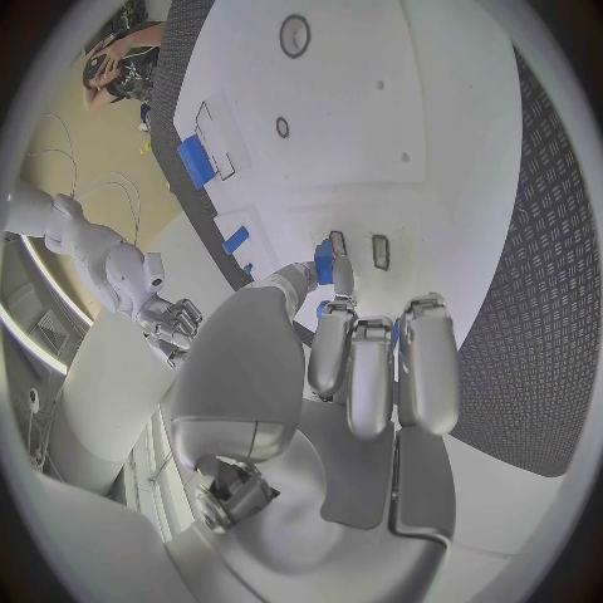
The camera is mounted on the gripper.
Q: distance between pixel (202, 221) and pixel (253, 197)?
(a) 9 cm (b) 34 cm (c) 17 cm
b

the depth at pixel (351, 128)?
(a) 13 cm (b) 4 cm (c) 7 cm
c

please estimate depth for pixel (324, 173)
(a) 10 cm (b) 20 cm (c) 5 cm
a

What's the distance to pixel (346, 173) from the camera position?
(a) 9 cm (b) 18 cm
a

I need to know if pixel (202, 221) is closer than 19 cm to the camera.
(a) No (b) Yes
a

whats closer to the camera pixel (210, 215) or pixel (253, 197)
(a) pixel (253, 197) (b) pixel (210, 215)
a

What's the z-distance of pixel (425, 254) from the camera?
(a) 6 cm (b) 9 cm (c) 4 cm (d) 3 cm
b

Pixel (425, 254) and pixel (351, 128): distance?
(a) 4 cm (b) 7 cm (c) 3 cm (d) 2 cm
b

